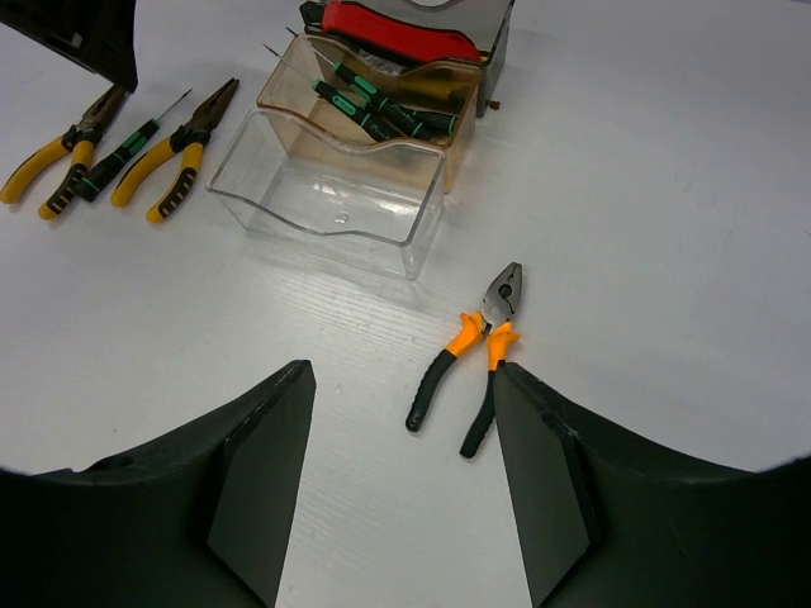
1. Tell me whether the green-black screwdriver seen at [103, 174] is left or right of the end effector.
It's left for the green-black screwdriver seen at [103, 174].
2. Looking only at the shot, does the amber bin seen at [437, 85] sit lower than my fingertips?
Nope.
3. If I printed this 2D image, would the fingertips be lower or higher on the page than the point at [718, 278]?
The fingertips are lower in the 2D image.
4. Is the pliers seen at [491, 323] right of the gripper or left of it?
Hmm, right.
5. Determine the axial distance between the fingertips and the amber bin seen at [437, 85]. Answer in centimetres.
Around 32.2cm to go.
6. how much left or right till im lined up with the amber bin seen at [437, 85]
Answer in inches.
Best guess: 1.1in right.
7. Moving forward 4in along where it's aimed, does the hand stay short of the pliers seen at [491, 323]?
Yep
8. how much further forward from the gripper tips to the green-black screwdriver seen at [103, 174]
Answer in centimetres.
Roughly 29.2cm.
